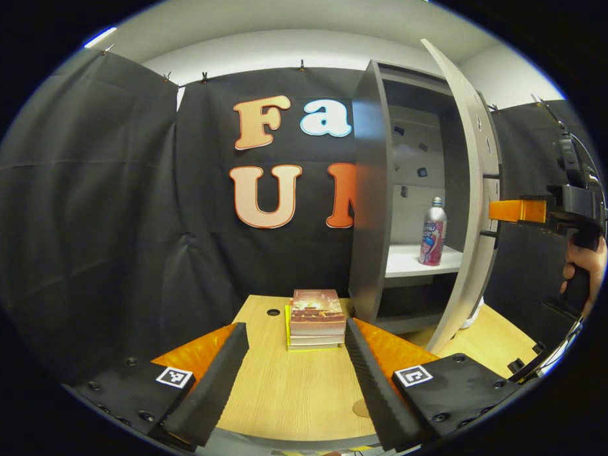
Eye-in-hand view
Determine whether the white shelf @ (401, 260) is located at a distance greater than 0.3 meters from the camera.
yes

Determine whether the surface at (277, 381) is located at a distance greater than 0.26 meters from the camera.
yes

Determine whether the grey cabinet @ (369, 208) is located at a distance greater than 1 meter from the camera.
no

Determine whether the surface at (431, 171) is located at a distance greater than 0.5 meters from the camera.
yes

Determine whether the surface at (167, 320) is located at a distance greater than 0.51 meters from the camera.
yes

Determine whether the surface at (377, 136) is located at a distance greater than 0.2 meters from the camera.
yes

